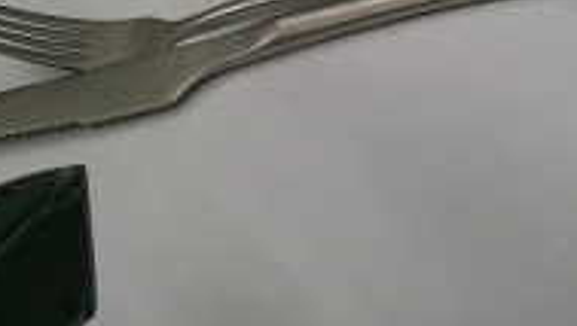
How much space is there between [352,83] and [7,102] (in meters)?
0.098

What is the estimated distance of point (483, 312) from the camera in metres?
0.132

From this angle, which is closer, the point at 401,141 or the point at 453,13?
the point at 401,141

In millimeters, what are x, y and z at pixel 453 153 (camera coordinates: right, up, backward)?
(40, 2, -158)

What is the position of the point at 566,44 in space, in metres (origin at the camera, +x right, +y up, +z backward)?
(0.075, 0.032, -0.172)

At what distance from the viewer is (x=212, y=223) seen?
15.9cm

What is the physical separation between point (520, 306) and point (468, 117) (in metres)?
0.052

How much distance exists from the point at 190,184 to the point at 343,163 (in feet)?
0.125

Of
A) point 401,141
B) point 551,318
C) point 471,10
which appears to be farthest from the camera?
point 471,10

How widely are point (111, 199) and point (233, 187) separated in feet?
0.103

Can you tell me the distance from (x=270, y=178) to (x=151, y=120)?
4.2 cm

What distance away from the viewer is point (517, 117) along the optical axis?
160 millimetres

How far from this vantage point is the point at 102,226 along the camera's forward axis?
0.540 ft

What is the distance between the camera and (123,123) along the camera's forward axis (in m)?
0.185

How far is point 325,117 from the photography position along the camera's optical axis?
0.566ft

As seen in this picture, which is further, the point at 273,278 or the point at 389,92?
the point at 389,92

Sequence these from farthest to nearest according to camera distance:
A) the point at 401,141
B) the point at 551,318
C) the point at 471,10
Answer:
the point at 471,10 > the point at 401,141 > the point at 551,318

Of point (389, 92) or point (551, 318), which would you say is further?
point (389, 92)

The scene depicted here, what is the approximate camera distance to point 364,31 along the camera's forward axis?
0.624 feet

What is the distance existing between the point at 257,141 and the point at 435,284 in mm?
60

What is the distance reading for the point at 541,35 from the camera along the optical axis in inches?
6.94

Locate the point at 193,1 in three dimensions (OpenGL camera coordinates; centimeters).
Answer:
(-3.0, 5.2, -21.4)

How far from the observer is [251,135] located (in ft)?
0.569
